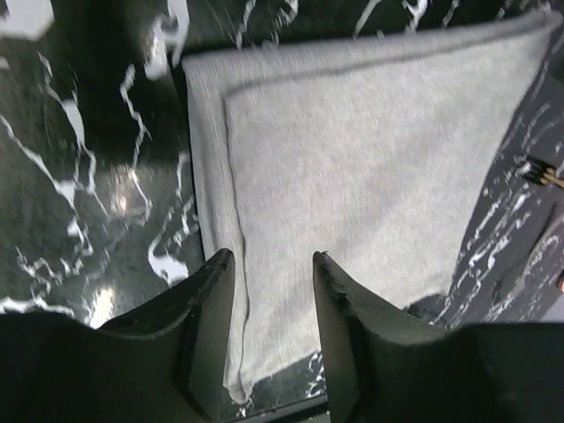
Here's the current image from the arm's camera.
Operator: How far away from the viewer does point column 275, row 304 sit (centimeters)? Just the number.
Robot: 26.1
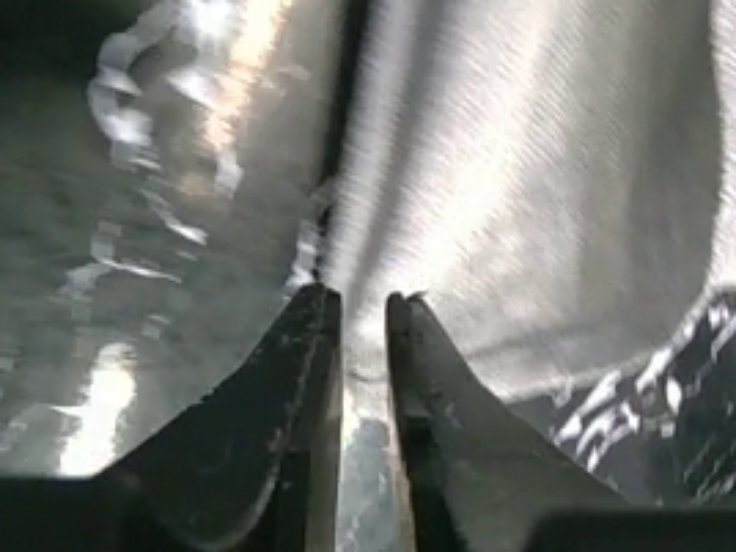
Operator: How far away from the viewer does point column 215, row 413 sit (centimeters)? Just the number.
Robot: 9.9
